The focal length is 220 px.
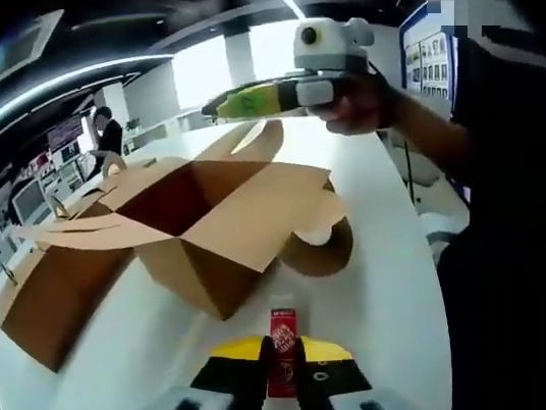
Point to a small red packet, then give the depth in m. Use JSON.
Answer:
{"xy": [283, 328], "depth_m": 0.107}

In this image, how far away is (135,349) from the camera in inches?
4.55

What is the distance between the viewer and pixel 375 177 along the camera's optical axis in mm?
312

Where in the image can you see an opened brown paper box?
(202,216)

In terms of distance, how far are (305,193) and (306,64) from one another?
0.185 meters

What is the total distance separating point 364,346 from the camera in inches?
4.16

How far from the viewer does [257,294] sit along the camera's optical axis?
6.18 inches

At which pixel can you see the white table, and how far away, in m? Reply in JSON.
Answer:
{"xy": [383, 283], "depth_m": 0.147}

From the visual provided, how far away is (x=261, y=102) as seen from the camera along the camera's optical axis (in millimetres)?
156

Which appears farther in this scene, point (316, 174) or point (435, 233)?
point (435, 233)

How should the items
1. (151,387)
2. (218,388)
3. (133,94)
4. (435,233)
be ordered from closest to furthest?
(218,388)
(151,387)
(435,233)
(133,94)

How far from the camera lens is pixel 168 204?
187mm

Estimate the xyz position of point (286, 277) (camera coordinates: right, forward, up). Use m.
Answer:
(0.011, 0.167, -0.059)

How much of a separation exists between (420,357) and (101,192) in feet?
1.104

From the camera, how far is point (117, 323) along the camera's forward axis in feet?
0.446

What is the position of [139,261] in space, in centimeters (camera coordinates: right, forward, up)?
(-15.6, 20.8, -5.9)

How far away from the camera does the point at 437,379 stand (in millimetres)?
69

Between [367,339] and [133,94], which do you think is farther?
[133,94]

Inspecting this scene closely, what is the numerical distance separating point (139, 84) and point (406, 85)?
599.6 centimetres

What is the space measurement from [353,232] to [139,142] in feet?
15.253
